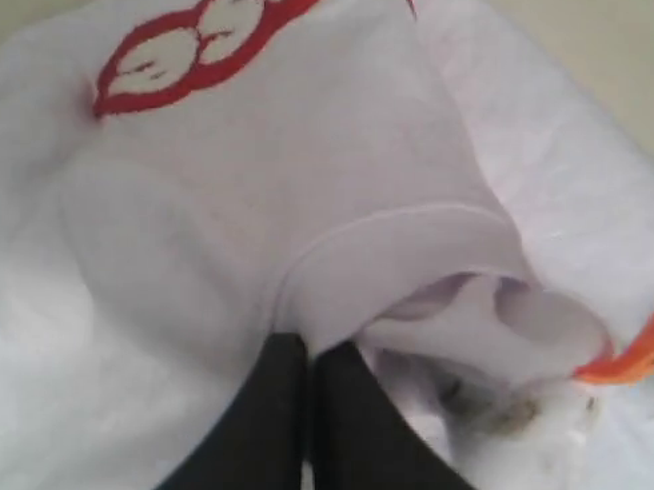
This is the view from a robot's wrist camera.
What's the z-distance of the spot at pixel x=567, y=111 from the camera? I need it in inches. about 9.6 in
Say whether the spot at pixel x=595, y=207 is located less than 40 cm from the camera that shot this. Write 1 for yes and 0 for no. 1
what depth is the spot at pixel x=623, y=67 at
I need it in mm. about 252 mm
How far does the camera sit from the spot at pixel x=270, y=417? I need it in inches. about 3.5 in
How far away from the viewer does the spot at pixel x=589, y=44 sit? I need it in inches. about 10.1 in
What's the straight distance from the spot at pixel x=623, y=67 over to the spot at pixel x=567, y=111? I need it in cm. about 3.0 cm
